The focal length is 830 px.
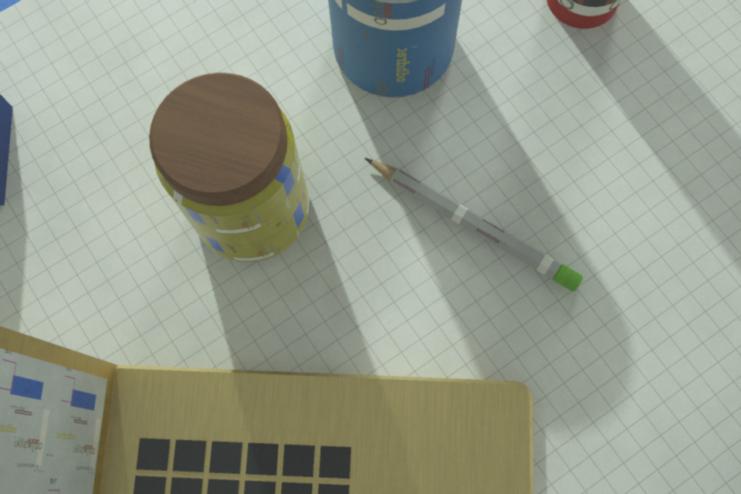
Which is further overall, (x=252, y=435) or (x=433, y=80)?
(x=433, y=80)

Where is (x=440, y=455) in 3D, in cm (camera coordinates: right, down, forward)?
(3.6, 10.8, 42.9)

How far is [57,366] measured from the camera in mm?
384

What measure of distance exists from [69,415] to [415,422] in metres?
0.172

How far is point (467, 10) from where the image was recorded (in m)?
0.515

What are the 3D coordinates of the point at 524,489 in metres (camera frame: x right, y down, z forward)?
(0.079, 0.125, 0.424)

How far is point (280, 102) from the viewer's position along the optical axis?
49.9cm

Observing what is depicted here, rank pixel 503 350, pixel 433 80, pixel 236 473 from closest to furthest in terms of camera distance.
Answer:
pixel 236 473 → pixel 503 350 → pixel 433 80

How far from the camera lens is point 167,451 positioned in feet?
1.411

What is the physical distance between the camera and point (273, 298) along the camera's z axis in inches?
18.32

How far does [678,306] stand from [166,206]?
0.297m

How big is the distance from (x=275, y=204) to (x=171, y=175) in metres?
0.054

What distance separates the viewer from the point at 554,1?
503 mm

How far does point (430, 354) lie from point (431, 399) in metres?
0.028

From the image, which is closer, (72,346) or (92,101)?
(72,346)

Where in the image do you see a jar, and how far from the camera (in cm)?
[231, 165], 37.1 cm

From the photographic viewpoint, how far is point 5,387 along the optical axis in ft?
1.125

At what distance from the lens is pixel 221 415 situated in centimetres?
43.6
